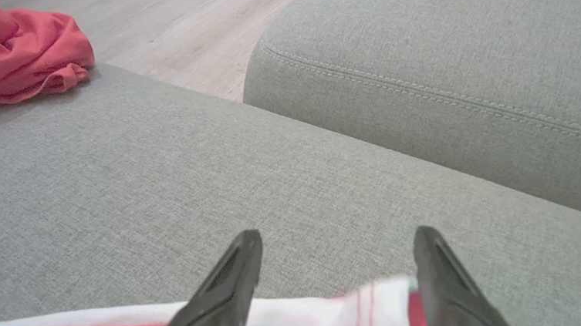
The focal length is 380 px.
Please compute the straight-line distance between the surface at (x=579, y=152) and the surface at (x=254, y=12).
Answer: ~1186 millimetres
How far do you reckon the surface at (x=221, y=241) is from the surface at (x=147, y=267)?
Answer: ~36 millimetres
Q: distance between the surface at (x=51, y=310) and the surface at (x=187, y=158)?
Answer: ~111 millimetres
